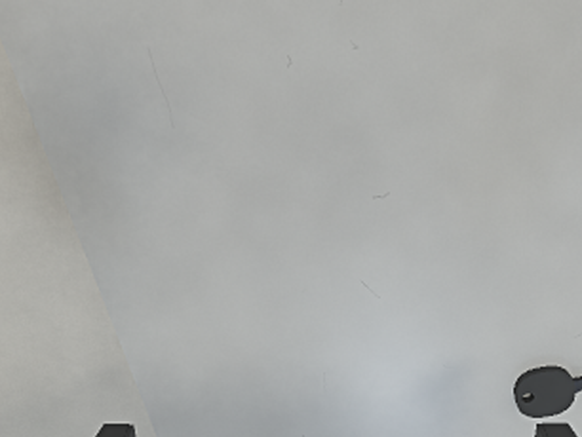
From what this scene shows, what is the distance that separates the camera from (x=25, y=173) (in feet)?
0.61

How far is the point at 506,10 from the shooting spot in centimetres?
16.2

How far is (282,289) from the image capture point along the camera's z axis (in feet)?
0.65

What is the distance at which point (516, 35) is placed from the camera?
164 mm

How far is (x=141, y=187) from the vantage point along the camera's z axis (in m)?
0.18

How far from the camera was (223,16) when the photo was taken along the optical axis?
0.541 ft
